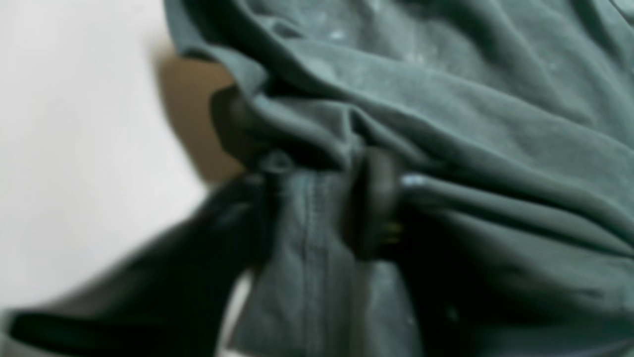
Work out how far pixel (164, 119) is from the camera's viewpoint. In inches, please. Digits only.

4.4

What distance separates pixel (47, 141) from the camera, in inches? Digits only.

4.1

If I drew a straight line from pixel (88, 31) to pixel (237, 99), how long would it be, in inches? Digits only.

2.8

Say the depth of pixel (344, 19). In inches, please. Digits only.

4.7

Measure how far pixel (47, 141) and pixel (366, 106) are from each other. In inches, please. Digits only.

4.9

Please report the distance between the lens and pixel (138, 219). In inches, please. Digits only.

4.1

